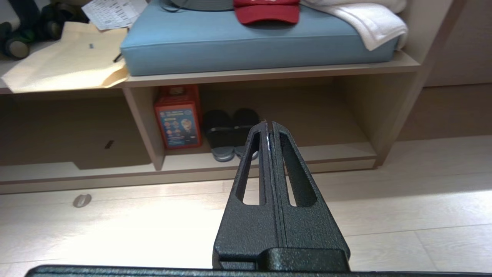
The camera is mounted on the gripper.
Give the slipper's coordinates in the camera frame, in cm, with axes x right, y down, z forward. -> -11.7, -7.0, 99.7
